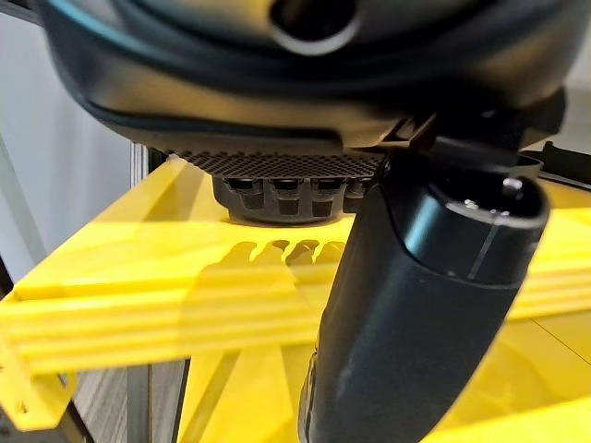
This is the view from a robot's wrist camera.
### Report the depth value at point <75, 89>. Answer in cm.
5.4 centimeters

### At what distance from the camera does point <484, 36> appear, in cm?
4.3 centimeters

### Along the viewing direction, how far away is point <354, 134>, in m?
0.061 meters

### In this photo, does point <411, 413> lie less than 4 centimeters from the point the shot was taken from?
no

